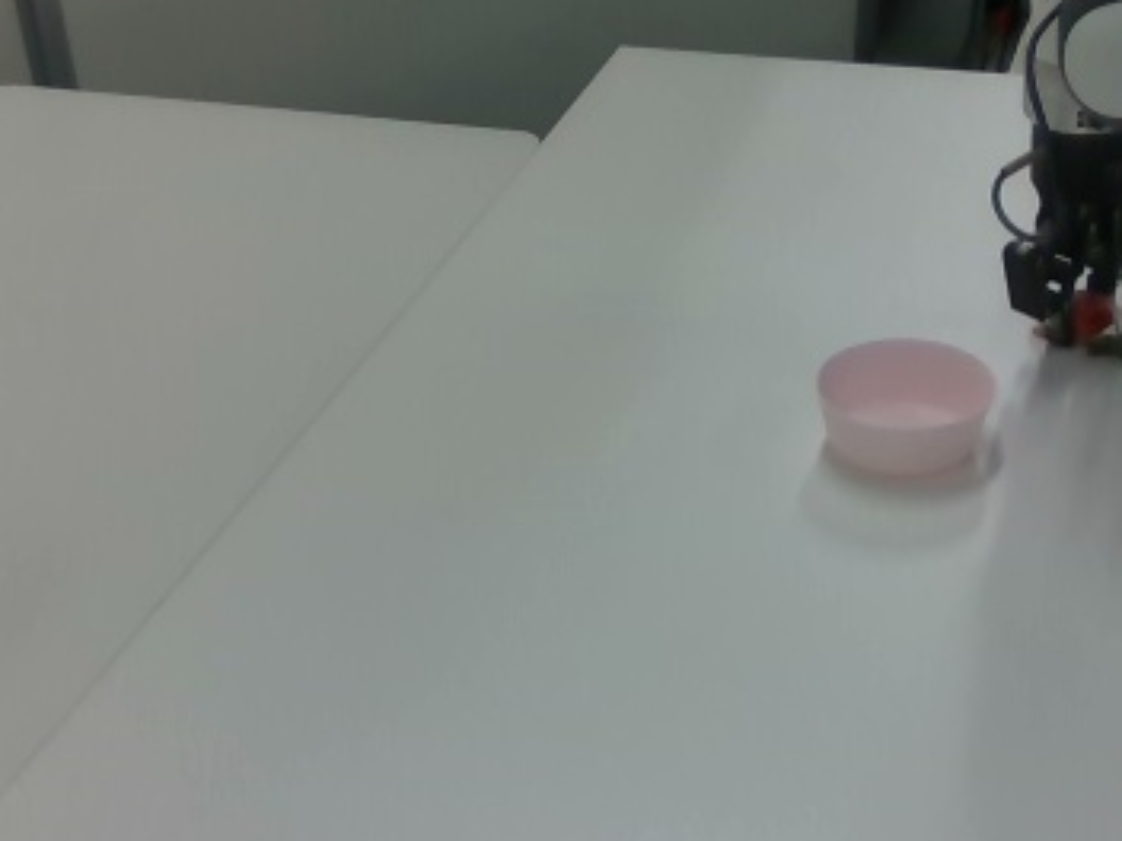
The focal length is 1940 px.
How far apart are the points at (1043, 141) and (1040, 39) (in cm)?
7.5
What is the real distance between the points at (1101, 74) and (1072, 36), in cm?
2.9
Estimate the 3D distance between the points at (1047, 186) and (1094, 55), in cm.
20.0
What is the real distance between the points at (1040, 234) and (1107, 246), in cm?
7.4
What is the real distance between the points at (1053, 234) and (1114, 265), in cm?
8.1
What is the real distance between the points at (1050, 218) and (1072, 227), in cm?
1.7
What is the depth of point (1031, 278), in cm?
133.6
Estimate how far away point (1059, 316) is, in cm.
137.9
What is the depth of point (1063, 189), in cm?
130.7
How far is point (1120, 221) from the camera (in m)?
1.348
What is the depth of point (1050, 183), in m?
1.311
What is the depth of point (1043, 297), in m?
1.347
